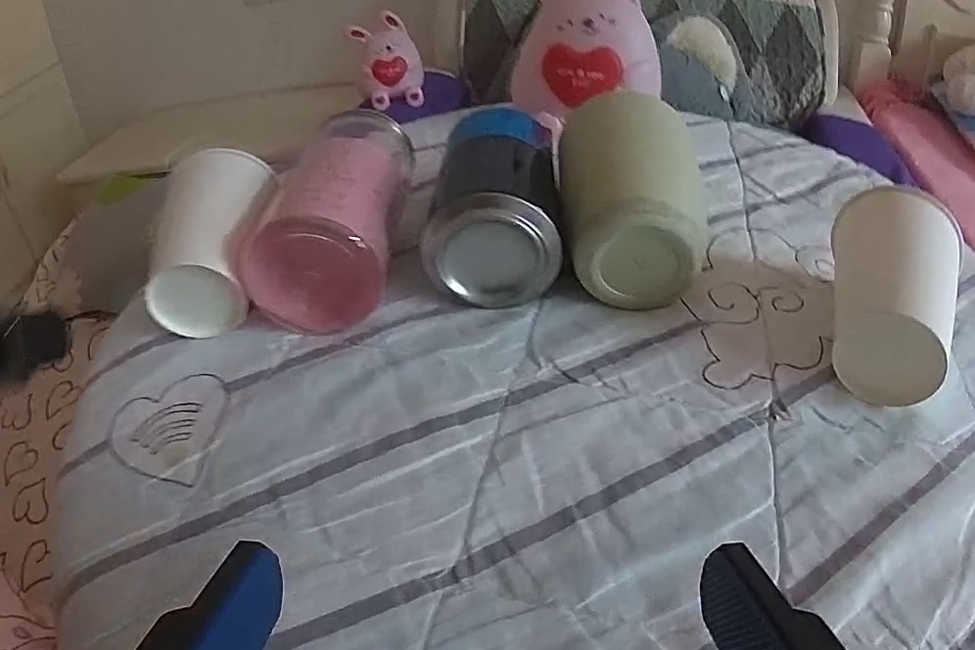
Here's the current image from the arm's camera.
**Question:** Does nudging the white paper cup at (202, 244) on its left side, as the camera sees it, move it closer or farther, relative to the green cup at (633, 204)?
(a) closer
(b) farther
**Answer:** (a)

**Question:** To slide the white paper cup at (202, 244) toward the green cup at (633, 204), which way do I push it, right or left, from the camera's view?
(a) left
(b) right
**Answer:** (b)

